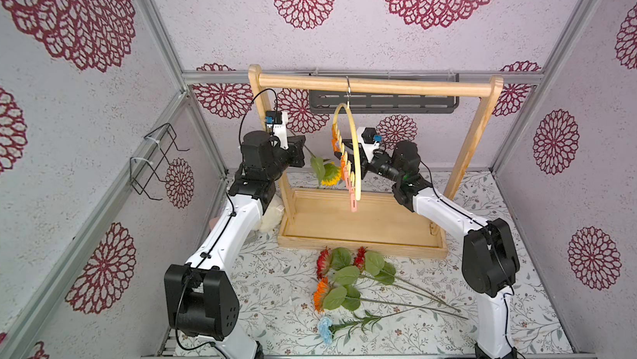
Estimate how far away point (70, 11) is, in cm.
58.4
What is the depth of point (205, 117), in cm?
107.2
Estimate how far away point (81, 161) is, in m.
0.607
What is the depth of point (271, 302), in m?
0.885
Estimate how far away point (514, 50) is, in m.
0.903
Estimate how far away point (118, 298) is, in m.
0.716
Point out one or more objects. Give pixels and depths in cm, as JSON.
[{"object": "blue artificial flower", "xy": [326, 328], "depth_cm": 78.7}, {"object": "orange artificial flower", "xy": [326, 296], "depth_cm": 82.1}]
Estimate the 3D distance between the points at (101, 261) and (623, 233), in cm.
125.1
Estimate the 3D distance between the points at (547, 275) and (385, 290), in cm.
56.5
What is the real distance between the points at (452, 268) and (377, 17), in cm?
80.8
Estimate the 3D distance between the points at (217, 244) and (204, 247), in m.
0.022
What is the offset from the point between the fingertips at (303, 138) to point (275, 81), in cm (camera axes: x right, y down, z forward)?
-3.8, -9.0, -16.9
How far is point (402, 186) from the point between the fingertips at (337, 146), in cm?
21.7
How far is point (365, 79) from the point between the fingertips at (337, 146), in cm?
22.0
